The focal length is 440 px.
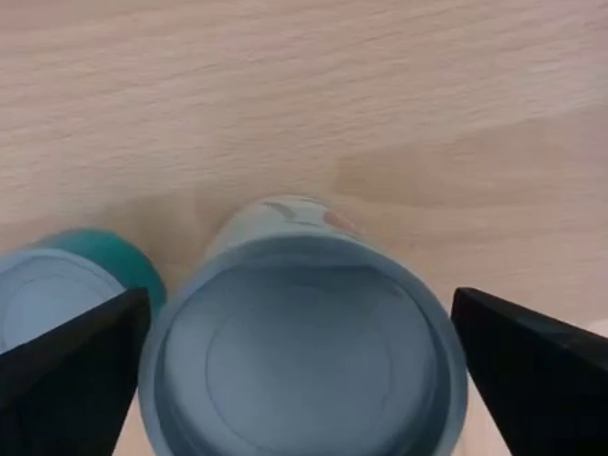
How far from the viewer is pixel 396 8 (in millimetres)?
157

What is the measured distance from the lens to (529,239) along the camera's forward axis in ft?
0.576

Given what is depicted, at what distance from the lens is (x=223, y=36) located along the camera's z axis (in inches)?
6.09

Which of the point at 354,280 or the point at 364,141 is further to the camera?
the point at 364,141

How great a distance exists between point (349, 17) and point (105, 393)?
0.140 metres

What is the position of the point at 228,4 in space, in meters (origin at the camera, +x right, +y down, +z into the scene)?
(-0.027, -0.078, 0.153)

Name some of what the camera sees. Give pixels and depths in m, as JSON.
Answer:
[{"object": "shorter teal can", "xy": [37, 314], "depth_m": 0.136}]

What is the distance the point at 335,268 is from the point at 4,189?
139 mm

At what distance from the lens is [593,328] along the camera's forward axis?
0.184 m

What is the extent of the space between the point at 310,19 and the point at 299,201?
0.064 m

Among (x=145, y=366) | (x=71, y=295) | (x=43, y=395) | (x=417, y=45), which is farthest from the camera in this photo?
(x=417, y=45)

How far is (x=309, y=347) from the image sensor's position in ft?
0.305

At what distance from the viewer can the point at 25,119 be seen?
0.154m

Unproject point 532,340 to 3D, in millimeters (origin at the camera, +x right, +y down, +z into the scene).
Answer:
(41, 20, 84)

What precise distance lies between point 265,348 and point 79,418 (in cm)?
3.7

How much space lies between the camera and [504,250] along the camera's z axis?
6.91 inches

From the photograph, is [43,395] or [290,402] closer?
[43,395]

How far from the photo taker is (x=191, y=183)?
0.163m
